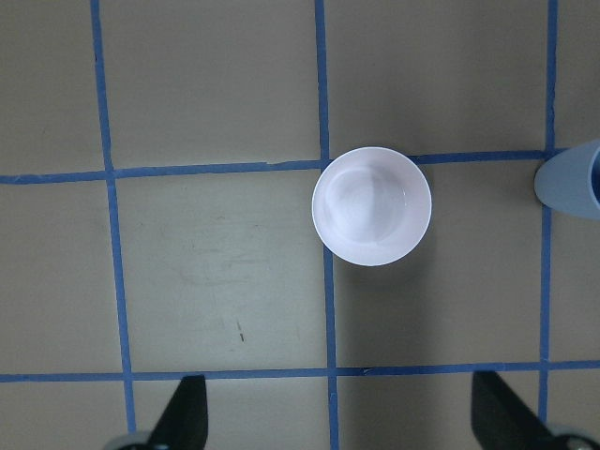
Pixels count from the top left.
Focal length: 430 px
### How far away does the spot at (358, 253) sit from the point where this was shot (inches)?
18.0 in, roughly.

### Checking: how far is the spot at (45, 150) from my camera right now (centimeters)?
48.1 cm or so.

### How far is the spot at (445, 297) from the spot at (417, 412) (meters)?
Somewhere around 0.140 m.

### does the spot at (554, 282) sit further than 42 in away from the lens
no

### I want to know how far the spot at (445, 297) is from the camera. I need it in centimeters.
Estimated at 48.5 cm.

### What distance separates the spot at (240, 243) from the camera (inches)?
About 19.1 in from the camera.

